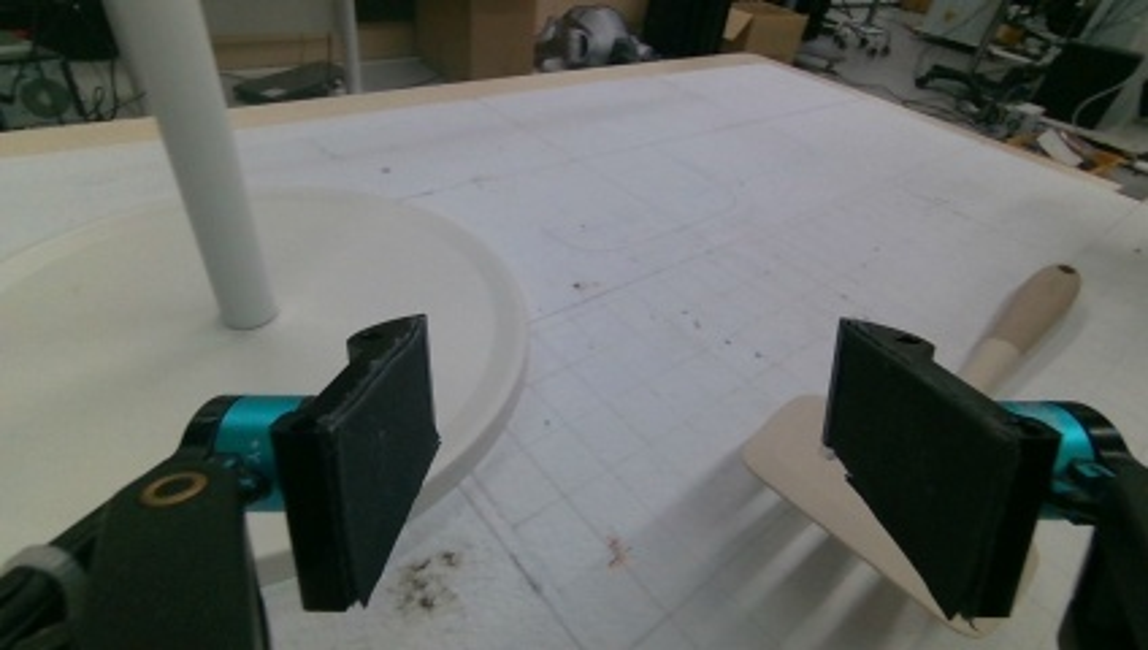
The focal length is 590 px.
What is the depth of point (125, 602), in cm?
4.6
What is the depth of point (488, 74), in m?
2.359
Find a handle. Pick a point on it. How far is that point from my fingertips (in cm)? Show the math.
Where the fingertips would meet: at (624, 364), depth ≈ 11.4 cm
Handle: at (1041, 299), depth ≈ 29.9 cm
Forward = object depth − fingertip depth = 29.9 − 11.4 = 18.5 cm
Right of the fingertips ≈ 23.0 cm
Down from the fingertips ≈ -2.1 cm
Distance = √(forward² + right² + down²) = √(18.5² + 23.0² + (-2.1)²) = 29.6 cm
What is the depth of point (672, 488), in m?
0.199
